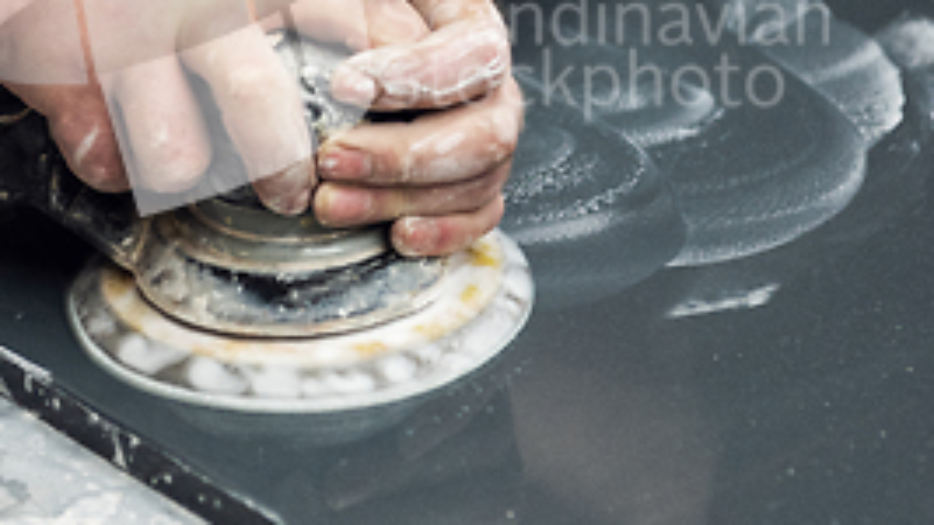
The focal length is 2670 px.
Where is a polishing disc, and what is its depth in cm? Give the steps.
Pixel: (320, 358)
Endpoints: (92, 355), (522, 323)
Apparent size = sqrt((522 - 92)^2 + (355 - 323)^2) = 431 px
Real size: about 14.9 cm
Depth = focal length * real size / apparent size = 2670 * 14.9 / 431 = 92.3 cm
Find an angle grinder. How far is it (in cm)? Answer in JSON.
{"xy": [232, 271], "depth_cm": 93.6}
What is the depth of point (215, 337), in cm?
93.0
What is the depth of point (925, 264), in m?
0.951
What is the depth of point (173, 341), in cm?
92.8
